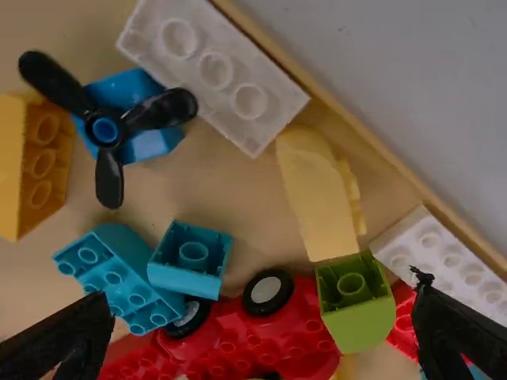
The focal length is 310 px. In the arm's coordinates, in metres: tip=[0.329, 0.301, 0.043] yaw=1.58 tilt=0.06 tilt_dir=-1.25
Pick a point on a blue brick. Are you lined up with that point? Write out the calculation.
Blue brick: at (188, 260)
Where the gripper would land: (268, 206)
Gap right in the image ≈ -0.034 m
Gap up in the image ≈ -0.017 m
Image right, in the arm's axes = (cos(yaw), sin(yaw)) = (cos(1.58), sin(1.58)) = (-0.009, 1.000)
Image up, in the arm's axes = (-sin(yaw), cos(yaw)) = (-1.000, -0.009)
Move = gap right × image right + gap up × image up = -0.034 × (-0.009, 1.000) + (-0.017) × (-1.000, -0.009) = (0.017, -0.034) m
Goal = tip + move = (0.329, 0.301) + (0.017, -0.034) = (0.346, 0.267) m
Distance to move = √(0.017² + (-0.034)²) = 0.038 m
Lined up (within 0.02 m)? 0.038 ≥ 0.02, so no
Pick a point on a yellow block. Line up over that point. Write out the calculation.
Yellow block: at (321, 184)
Where the gripper would land: (268, 206)
Gap right in the image ≈ 0.020 m
Gap up in the image ≈ 0.027 m
Image right, in the arm's axes = (cos(yaw), sin(yaw)) = (cos(1.58), sin(1.58)) = (-0.009, 1.000)
Image up, in the arm's axes = (-sin(yaw), cos(yaw)) = (-1.000, -0.009)
Move = gap right × image right + gap up × image up = 0.020 × (-0.009, 1.000) + 0.027 × (-1.000, -0.009) = (-0.027, 0.020) m
Goal = tip + move = (0.329, 0.301) + (-0.027, 0.020) = (0.302, 0.321) m
Distance to move = √((-0.027)² + 0.020²) = 0.034 m
Lined up before the move (within 0.02 m)? 0.034 ≥ 0.02, so no
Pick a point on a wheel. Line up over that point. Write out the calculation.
Wheel: at (268, 290)
Where the gripper would land: (268, 206)
Gap right in the image ≈ 0.001 m
Gap up in the image ≈ -0.040 m
Image right, in the arm's axes = (cos(yaw), sin(yaw)) = (cos(1.58), sin(1.58)) = (-0.009, 1.000)
Image up, in the arm's axes = (-sin(yaw), cos(yaw)) = (-1.000, -0.009)
Move = gap right × image right + gap up × image up = 0.001 × (-0.009, 1.000) + (-0.040) × (-1.000, -0.009) = (0.040, 0.001) m
Goal = tip + move = (0.329, 0.301) + (0.040, 0.001) = (0.369, 0.302) m
Distance to move = √(0.040² + 0.001²) = 0.040 m
Lined up before the move (within 0.02 m)? 0.040 ≥ 0.02, so no
